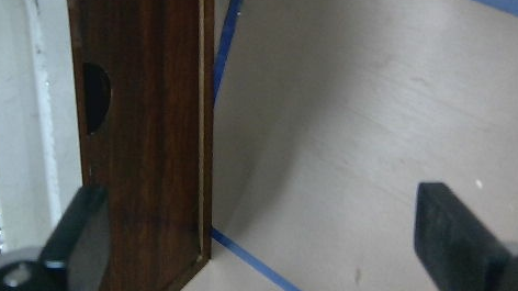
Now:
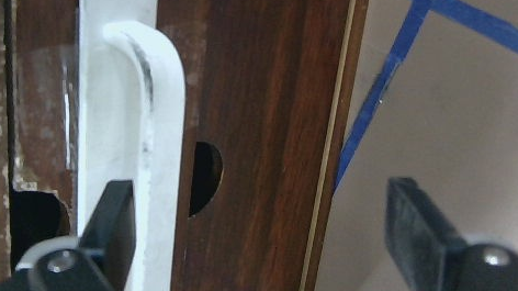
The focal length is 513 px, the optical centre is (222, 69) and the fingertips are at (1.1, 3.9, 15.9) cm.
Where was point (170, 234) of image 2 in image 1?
[73, 133]
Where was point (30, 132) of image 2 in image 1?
out of view
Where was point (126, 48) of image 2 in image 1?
out of view
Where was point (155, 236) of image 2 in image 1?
[61, 132]
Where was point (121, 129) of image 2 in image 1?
[10, 48]
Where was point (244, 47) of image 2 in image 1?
out of view
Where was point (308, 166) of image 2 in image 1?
[188, 81]
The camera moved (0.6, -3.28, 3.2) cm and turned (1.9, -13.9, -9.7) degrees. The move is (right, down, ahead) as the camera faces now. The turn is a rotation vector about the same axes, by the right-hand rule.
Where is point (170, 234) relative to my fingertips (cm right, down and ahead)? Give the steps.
Match in image 1: (73, 133)
Lens distortion: small
Without the rotation = (73, 133) rotated by (-1.9, 13.9, 9.7) degrees = (191, 133)
Disparity in y = 133 - 234 = -101 px
Pixels from centre = 133 - 69 = 64 px
Depth = (focal length * move down - pixels from centre * move ahead) / disparity = (513 * (-3.28) - 64 * 3.2) / (-101) = (-1682.64 - 204.8) / (-101) = -1887.44 / (-101) = 18.7 cm
Right of the camera = (x - centre x) * depth / focal length = (170 - 222) * 18.7 / 513 = -1.9 cm
Down from the camera = (y - centre y) * depth / focal length = (234 - 69) * 18.7 / 513 = 6.0 cm
Offset = (right, down, depth) - fingertips = (-1.9, 6.0, 18.7) - (1.1, 3.9, 15.9) = (-3.0, 2.1, 2.8) cm
Would the fingertips close on that exact spot? no
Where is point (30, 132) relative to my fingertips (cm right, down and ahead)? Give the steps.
Match in image 1: out of view, so can't triangulate
Depth ~ 17.2 cm
Right of the camera = (x - centre x) * depth / focal length = (30 - 222) * 17.2 / 513 = -6.4 cm
Down from the camera = (y - centre y) * depth / focal length = (132 - 69) * 17.2 / 513 = 2.1 cm
Offset = (right, down, depth) - fingertips = (-6.4, 2.1, 17.2) - (1.1, 3.9, 15.9) = (-7.5, -1.8, 1.3) cm
Would the fingertips close on that exact spot? no
